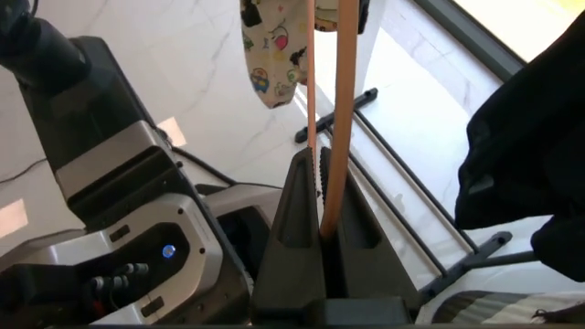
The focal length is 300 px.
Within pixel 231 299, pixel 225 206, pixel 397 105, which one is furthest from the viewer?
pixel 397 105

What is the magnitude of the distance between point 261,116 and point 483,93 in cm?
91.5

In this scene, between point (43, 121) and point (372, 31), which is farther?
point (372, 31)

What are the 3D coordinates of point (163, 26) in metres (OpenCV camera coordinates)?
(-0.574, -0.616, 1.329)

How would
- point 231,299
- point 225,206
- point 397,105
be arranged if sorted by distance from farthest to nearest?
point 397,105, point 225,206, point 231,299

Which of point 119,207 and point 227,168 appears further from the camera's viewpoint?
point 227,168

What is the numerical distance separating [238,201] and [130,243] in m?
0.493

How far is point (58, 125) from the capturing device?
1.433 ft

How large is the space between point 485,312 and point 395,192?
1.553ft

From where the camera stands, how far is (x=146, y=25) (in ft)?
4.404

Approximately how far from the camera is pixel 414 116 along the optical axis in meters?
1.198

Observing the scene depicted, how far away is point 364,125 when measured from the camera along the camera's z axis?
1.200 m

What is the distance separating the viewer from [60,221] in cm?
108.4

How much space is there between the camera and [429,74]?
1.260 meters

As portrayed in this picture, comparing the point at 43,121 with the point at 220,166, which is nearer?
the point at 43,121

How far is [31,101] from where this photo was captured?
45.3cm

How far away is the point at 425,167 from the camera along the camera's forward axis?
1.117 metres

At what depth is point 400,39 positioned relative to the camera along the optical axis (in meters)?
1.321

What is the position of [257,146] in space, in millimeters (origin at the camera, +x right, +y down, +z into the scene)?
(-128, -65, 1159)

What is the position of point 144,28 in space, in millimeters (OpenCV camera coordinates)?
(-661, -612, 1337)

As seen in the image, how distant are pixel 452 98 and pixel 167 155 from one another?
1184 millimetres

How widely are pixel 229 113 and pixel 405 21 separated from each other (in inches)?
35.57

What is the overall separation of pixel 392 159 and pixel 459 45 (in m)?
0.643
